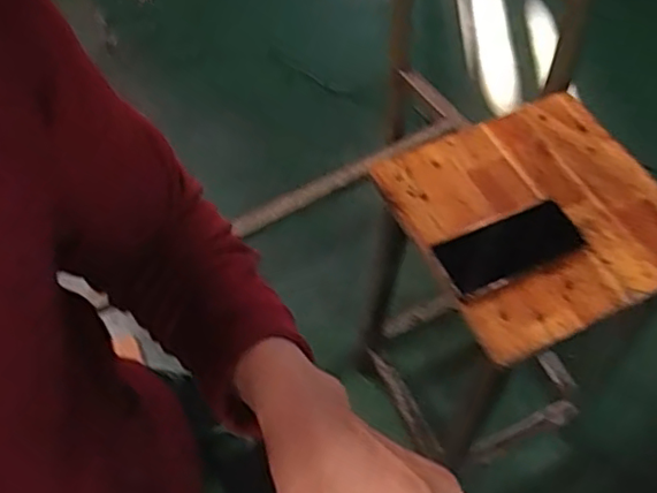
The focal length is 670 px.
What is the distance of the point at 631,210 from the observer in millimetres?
776

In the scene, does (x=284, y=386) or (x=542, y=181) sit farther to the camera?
(x=542, y=181)

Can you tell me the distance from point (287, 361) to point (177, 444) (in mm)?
200

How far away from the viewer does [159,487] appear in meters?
0.428

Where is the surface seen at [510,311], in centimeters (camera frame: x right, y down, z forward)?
(19.2, 6.8, 70.2)

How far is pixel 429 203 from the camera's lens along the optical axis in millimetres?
781

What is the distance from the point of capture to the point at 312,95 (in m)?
1.845

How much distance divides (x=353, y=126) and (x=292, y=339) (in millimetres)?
1482

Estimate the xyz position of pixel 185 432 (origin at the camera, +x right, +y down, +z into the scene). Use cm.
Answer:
(-10.7, 14.0, 50.8)

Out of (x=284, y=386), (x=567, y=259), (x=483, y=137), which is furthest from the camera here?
(x=483, y=137)

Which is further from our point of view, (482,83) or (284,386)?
(482,83)

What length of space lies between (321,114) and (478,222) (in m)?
1.123

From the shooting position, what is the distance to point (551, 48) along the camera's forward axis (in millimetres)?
1944

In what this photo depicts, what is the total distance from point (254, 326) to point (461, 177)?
20.38 inches

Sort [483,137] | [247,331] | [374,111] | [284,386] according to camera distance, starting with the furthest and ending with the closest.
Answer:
[374,111], [483,137], [247,331], [284,386]

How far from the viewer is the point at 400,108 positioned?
1.714 metres

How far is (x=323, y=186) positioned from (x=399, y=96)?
2.082 ft

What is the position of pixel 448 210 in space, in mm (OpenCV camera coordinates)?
(139, -42, 778)

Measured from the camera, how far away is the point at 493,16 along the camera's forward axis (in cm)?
199.9

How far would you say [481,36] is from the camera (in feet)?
6.559

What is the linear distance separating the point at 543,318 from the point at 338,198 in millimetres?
777

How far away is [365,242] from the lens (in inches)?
56.15

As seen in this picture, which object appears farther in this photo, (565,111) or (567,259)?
(565,111)
